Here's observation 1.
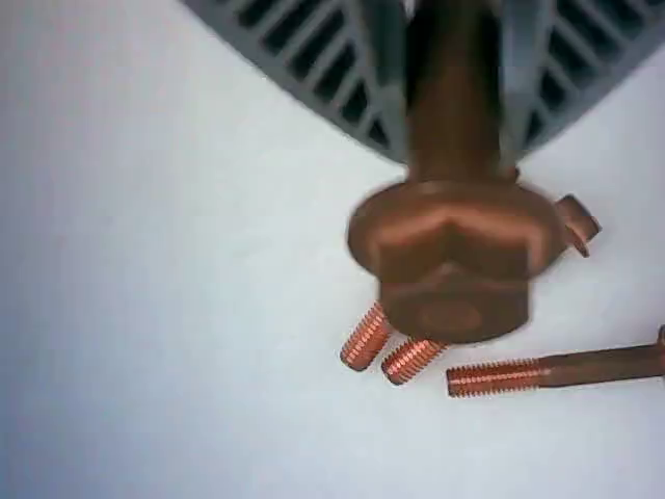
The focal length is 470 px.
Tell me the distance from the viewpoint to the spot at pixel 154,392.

Roughly 29.4cm.

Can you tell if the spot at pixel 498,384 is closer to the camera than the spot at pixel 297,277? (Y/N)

Y.

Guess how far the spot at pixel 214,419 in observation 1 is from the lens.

Roughly 28.7cm.

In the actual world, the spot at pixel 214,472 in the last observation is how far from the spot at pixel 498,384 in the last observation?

Roughly 17.3cm.

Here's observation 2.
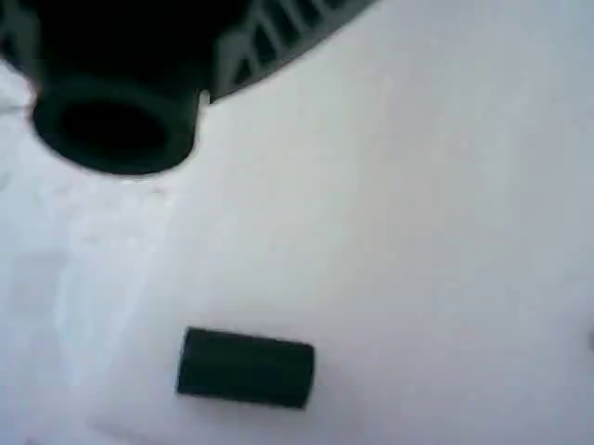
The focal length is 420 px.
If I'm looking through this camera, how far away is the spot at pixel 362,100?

Roughly 26.6cm.

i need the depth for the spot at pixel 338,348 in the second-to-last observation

Roughly 28.8cm.

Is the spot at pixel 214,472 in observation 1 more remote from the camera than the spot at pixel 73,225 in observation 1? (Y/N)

N.

